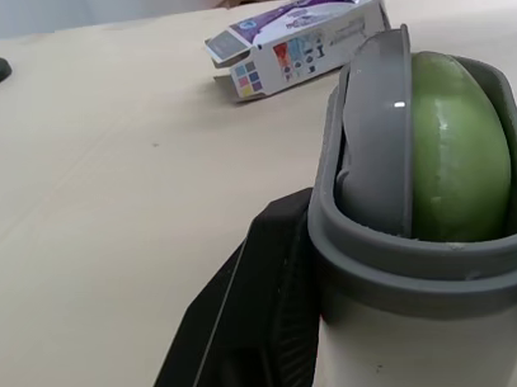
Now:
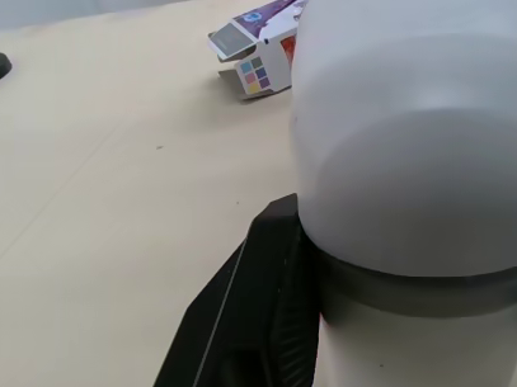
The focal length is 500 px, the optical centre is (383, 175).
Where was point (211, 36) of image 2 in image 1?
[207, 42]
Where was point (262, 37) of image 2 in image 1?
[256, 43]
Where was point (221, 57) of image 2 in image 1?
[216, 61]
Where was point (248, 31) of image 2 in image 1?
[243, 37]
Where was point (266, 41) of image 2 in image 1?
[259, 46]
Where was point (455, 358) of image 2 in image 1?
on the gripper
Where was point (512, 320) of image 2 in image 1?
on the gripper
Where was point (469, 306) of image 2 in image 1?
on the gripper
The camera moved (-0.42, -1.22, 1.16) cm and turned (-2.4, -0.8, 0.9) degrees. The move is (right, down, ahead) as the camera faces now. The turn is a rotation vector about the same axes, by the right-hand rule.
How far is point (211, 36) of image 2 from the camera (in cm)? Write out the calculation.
Match in image 1: (207, 42)
Lens distortion: small
Corrected for the turn = (207, 42) rotated by (2.4, 0.8, -0.9) degrees = (211, 23)
Shift in y = 23 - 36 = -13 px
Pixels from centre = 23 - 175 = -152 px
Depth = (focal length * move down - pixels from centre * move ahead) / shift = (500 * (-1.22) - (-152) * 1.16) / (-13) = (-610 - (-176.32)) / (-13) = -433.68 / (-13) = 33.4 cm
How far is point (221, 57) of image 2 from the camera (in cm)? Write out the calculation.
Match in image 1: (216, 61)
Lens distortion: small
Corrected for the turn = (216, 61) rotated by (2.4, 0.8, -0.9) degrees = (220, 42)
Shift in y = 42 - 57 = -15 px
Pixels from centre = 42 - 175 = -133 px
Depth = (focal length * move down - pixels from centre * move ahead) / shift = (500 * (-1.22) - (-133) * 1.16) / (-15) = (-610 - (-154.28)) / (-15) = -455.72 / (-15) = 30.4 cm
